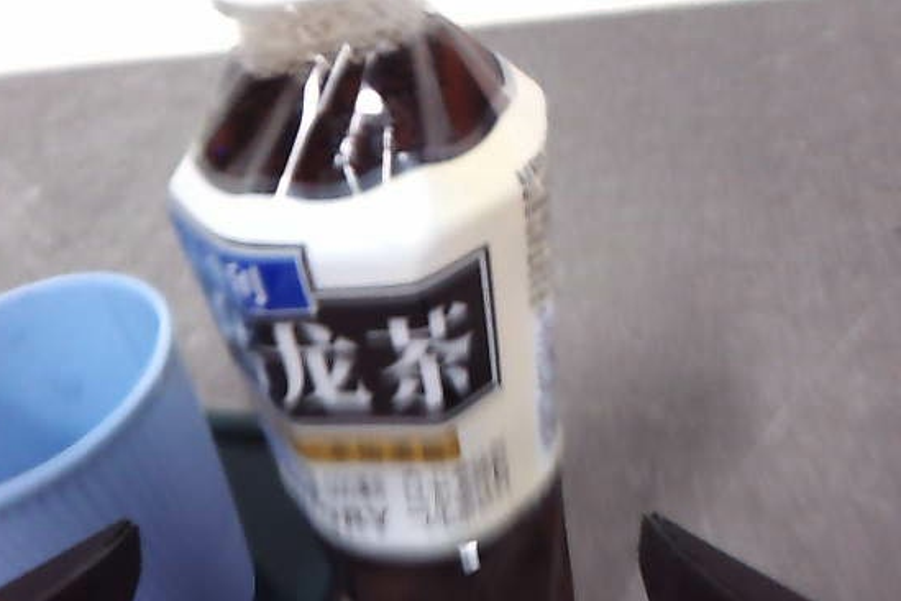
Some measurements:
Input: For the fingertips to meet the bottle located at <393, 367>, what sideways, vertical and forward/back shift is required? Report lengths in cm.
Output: Looks like 0.0 centimeters left, 3.4 centimeters up and 0.8 centimeters back.
